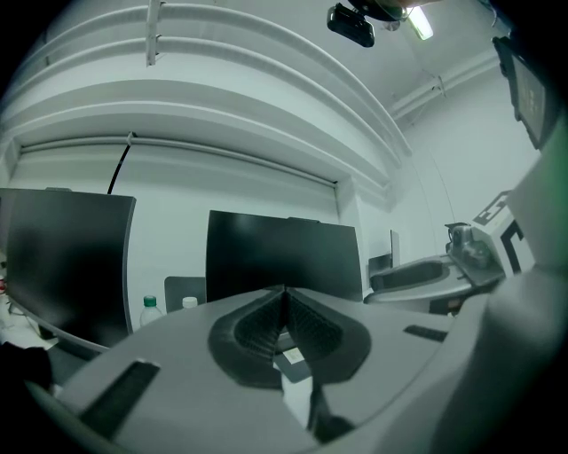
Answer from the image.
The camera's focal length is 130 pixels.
Query: Of the two, the surface at (286, 215) and the surface at (373, 238), which one is farther back?
Result: the surface at (373, 238)
Query: distance camera the surface at (390, 286)
Result: 13.9 centimetres
Query: Could you estimate how far the surface at (164, 275) is from the camera?
Result: 51.0 centimetres
Query: depth of the surface at (337, 135)
Result: 103.7 centimetres
Query: Please give distance of the surface at (337, 135) from the surface at (316, 278).
Result: 124.7 centimetres
Query: the depth at the surface at (273, 239)?
Result: 33.0 centimetres
Query: Camera-to-surface at (316, 278) range?
Result: 36.4 centimetres
